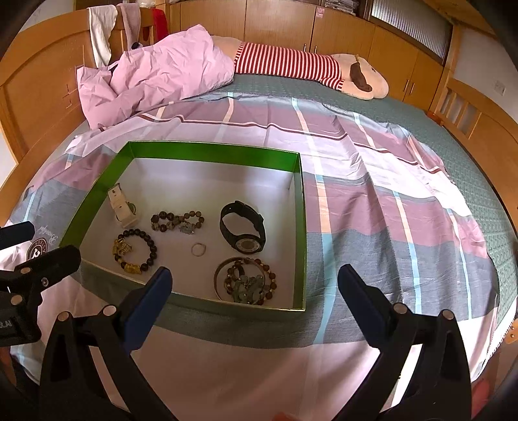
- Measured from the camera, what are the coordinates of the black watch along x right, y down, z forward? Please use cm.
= (-1.3, 3.8, 22.9)
